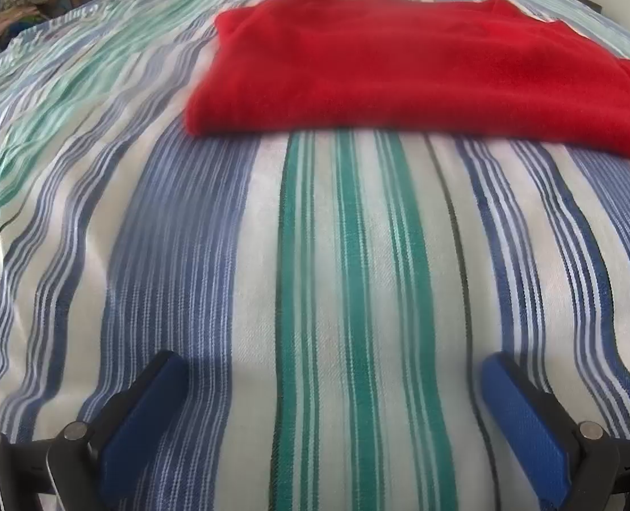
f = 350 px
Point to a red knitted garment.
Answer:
column 422, row 74
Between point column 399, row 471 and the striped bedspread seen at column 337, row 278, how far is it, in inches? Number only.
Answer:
2.2
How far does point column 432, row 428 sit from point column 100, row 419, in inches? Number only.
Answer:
3.2
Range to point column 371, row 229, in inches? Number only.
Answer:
4.4
